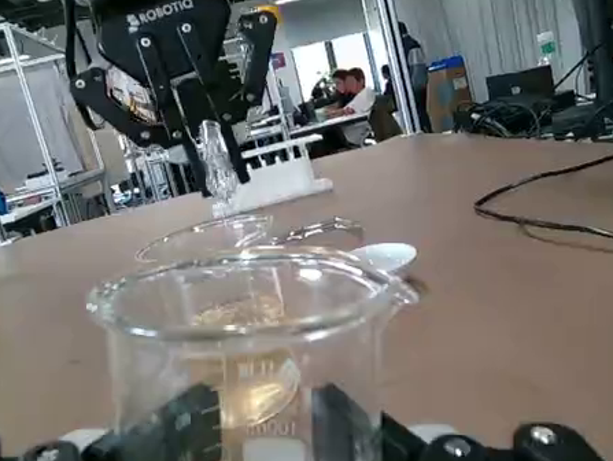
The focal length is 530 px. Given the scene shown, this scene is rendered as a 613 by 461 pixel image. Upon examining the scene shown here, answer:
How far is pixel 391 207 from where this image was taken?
69.3 centimetres

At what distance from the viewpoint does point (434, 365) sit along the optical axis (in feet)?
0.99

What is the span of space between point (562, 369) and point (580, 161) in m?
0.50

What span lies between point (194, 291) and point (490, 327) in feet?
0.76

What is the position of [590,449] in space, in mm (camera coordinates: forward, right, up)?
(99, 51, -40)

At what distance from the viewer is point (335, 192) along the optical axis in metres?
0.89

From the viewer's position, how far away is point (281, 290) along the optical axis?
157 mm

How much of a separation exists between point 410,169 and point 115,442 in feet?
2.84

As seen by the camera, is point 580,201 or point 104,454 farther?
point 580,201

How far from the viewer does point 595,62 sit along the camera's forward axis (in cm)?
106.4

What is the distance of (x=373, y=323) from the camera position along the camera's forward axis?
0.12 metres

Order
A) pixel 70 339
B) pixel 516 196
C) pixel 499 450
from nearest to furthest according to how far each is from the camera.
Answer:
pixel 499 450 → pixel 70 339 → pixel 516 196

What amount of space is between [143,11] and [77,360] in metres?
0.29

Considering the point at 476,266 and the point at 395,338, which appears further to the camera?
the point at 476,266

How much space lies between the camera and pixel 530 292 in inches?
14.17

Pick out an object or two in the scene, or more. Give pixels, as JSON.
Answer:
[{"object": "empty beaker", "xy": [246, 371]}]

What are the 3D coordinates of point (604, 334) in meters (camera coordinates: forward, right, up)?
(0.292, 0.161, -0.056)

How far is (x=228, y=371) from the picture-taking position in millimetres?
111
